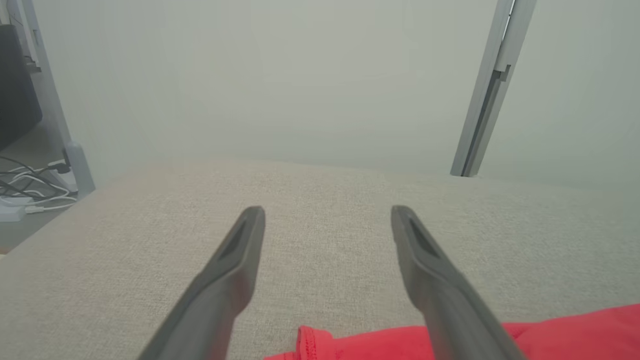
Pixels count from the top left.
What distance is there between the surface at [573, 293] and the surface at [111, 222] in centimetres? Digits only. 43.4
Could you tell me how far apart the surface at [613, 208] and the surface at [108, 194] really are in centimetres? Digits only. 63.9
How much farther into the scene does the surface at [411, 140] lie than the surface at [38, 271] in centimetres? Digits only. 47.6
Tell me the distance from the viewpoint to the surface at [83, 98]. Report lengths in centimetres. Digits only. 79.8
How far away does the surface at [573, 293] sit from the point where this was shot in centimetres? Digits only. 24.5
In terms of depth, which comes first from the camera: the surface at [108, 194] or the surface at [111, 222]? surface at [111, 222]
How far from the surface at [83, 98] is the surface at [38, 271] in centimetres? Digits only. 69.4
